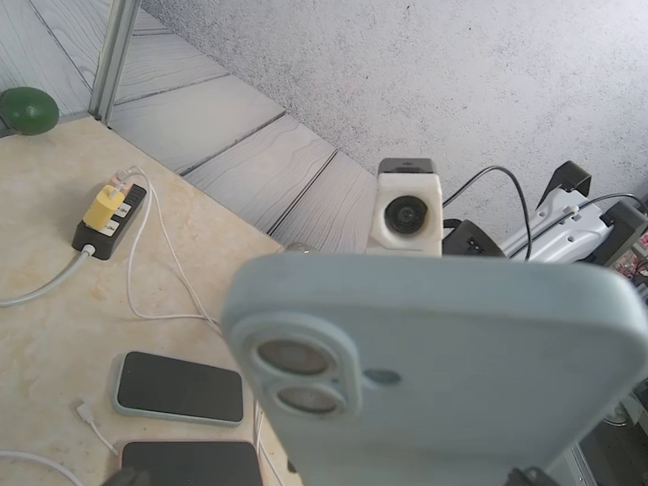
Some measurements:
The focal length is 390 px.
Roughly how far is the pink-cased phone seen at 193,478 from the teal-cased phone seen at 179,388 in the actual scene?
about 9.4 centimeters
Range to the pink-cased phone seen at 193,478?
about 38.2 centimeters
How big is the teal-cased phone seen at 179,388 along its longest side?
about 15.0 centimeters
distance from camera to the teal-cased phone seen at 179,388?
about 44.1 centimeters
